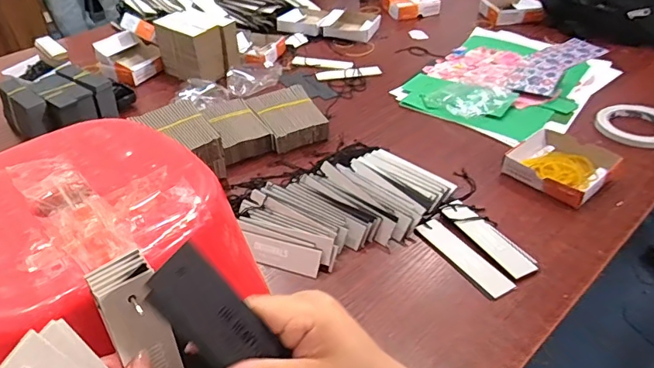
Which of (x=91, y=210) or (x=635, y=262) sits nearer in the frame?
(x=91, y=210)

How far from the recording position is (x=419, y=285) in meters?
0.531

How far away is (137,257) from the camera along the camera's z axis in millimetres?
247

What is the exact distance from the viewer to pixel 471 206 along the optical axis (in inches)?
25.20

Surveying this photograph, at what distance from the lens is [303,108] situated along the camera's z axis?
0.769m

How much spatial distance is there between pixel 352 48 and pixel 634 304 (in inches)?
43.53

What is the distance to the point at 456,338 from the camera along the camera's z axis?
477 millimetres

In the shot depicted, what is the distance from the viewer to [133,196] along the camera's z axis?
1.015 ft

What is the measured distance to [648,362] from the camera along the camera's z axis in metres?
1.281

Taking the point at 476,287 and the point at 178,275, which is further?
the point at 476,287

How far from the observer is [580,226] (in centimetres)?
61.6

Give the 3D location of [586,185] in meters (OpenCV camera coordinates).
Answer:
(0.344, 0.004, 0.667)

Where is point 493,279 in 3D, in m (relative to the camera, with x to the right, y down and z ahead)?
(0.183, 0.107, 0.535)

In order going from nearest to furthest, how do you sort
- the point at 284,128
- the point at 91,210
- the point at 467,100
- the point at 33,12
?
the point at 91,210, the point at 284,128, the point at 467,100, the point at 33,12

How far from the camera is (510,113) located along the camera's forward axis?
0.827 meters

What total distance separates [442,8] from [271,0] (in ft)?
1.408

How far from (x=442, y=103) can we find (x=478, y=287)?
1.299ft

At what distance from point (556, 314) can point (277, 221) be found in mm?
319

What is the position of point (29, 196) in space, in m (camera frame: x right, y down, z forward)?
(-0.210, 0.009, 0.310)

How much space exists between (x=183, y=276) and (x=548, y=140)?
648 mm

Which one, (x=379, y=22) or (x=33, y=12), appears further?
(x=33, y=12)

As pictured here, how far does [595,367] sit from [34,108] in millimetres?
1386

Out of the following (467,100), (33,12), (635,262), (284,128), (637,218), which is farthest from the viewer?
(33,12)
